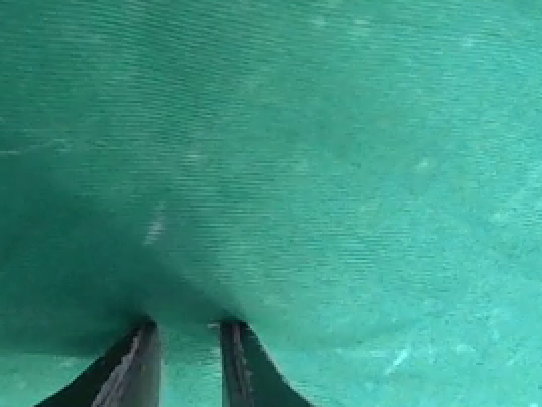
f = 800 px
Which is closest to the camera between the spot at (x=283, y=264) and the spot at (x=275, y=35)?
spot at (x=275, y=35)

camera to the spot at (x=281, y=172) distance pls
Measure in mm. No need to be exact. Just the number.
128

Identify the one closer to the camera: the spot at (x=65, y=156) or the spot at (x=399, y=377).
spot at (x=65, y=156)

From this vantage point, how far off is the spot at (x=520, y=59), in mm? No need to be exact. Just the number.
128

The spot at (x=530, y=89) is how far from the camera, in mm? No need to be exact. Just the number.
132

